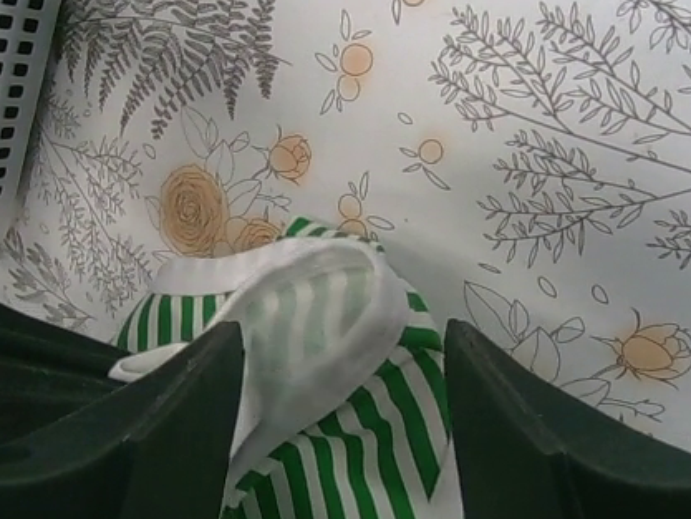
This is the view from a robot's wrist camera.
The z-distance from the camera to the spot at pixel (196, 362) is 11.2 cm.
The z-distance from the camera to the spot at pixel (666, 25) is 17.3 cm.
The z-distance from the camera to the spot at pixel (307, 365) is 17.9 cm.
The z-distance from the camera to the spot at pixel (314, 151) is 23.9 cm.
